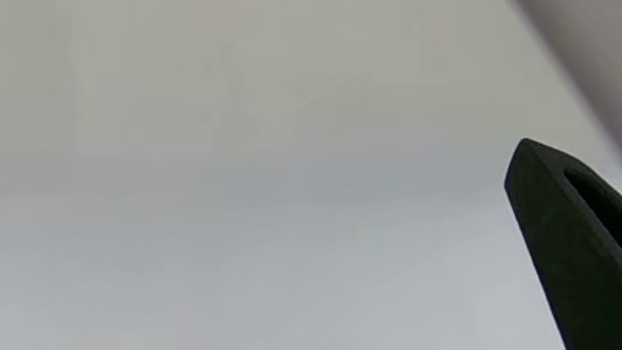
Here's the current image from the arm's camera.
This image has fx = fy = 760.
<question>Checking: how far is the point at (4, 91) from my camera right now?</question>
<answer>The depth is 422 mm.</answer>
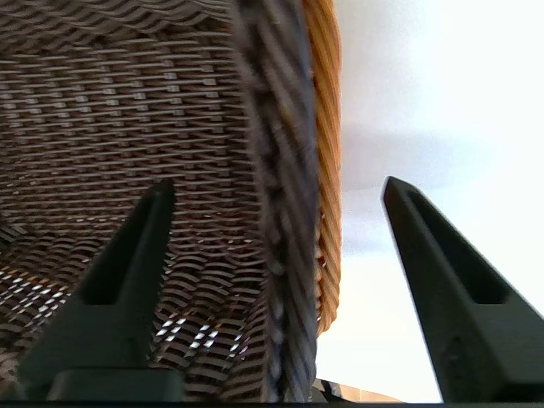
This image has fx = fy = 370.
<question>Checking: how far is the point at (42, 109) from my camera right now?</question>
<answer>The depth is 253 mm.</answer>
